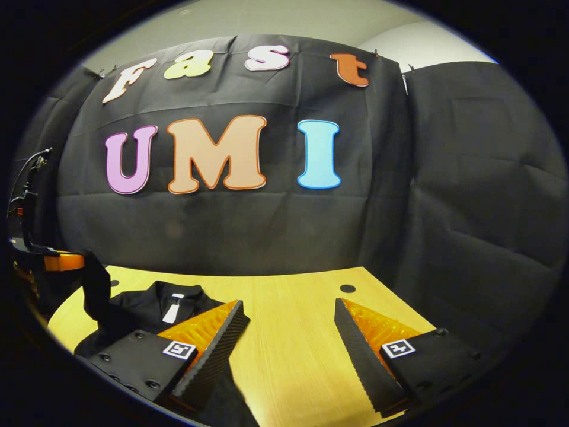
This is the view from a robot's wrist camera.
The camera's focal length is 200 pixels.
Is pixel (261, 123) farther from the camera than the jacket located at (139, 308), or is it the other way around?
pixel (261, 123)
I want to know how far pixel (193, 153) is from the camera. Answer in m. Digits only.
0.622
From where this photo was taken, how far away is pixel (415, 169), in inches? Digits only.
30.4
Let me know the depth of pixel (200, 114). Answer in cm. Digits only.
59.9
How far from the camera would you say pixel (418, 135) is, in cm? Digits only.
72.0
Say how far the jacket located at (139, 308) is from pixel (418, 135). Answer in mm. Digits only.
1352
